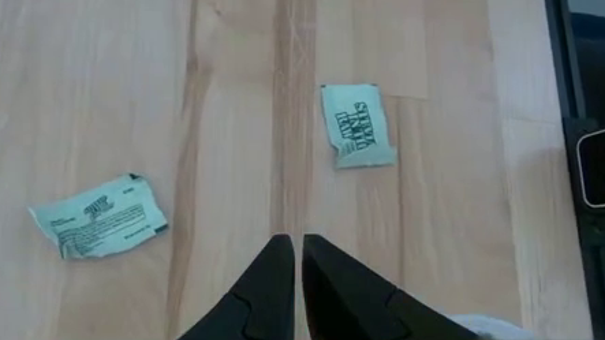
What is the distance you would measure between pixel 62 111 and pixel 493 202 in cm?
23.4

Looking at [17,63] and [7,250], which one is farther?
[17,63]

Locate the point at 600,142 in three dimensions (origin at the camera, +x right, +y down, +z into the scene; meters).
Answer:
(0.164, -0.015, 0.263)

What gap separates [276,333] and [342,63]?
0.693 feet

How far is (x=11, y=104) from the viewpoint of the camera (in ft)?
0.643

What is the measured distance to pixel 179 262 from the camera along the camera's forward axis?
20.1 centimetres

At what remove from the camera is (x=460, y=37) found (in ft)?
0.928

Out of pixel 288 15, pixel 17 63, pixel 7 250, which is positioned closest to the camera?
pixel 7 250

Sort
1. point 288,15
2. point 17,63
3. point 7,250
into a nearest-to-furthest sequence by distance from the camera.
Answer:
point 7,250, point 17,63, point 288,15

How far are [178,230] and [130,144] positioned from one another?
0.048m

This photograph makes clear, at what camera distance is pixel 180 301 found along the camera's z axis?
7.78 inches

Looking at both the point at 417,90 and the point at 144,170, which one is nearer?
the point at 144,170

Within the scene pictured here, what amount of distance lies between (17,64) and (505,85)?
275mm

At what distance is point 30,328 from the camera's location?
176mm

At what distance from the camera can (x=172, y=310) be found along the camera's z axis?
0.196 meters

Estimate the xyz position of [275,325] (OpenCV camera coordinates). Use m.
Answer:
(-0.004, 0.022, 0.063)

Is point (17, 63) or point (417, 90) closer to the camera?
point (17, 63)

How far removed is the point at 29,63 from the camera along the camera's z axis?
0.666 feet

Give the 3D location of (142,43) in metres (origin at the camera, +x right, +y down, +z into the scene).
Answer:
(-0.083, -0.066, 0.223)

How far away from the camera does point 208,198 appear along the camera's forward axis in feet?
0.698

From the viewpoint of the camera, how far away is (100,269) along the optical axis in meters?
0.191

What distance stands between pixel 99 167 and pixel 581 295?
26.7 centimetres
